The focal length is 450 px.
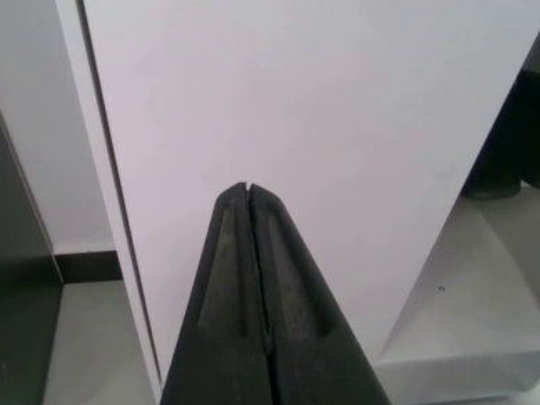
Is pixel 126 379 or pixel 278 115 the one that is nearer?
pixel 278 115

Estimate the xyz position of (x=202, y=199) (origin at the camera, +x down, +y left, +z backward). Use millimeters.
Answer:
(-2, 51, -335)

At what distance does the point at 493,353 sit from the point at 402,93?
0.449m

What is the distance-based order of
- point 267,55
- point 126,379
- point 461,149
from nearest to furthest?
point 267,55
point 461,149
point 126,379

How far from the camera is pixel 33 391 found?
60.3cm

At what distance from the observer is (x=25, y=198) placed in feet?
2.095

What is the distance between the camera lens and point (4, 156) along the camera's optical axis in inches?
22.66

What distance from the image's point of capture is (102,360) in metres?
0.692

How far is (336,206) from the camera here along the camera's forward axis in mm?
367

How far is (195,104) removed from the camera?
280 millimetres

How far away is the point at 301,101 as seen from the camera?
0.295m

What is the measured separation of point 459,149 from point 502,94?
46 millimetres

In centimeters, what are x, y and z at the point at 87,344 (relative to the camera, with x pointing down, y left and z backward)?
(23.6, 30.1, -70.5)

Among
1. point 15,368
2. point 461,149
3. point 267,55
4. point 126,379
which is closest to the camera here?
point 267,55

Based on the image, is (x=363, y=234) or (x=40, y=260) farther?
(x=40, y=260)

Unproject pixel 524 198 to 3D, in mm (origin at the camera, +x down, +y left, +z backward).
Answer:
(-5, -357, -687)

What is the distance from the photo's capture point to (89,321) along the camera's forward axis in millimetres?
735

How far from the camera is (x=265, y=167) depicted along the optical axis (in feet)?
1.069

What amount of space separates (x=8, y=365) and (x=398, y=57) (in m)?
0.567

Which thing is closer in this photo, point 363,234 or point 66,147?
point 363,234

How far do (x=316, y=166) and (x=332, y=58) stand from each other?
0.082m

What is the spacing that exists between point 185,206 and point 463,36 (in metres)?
0.210
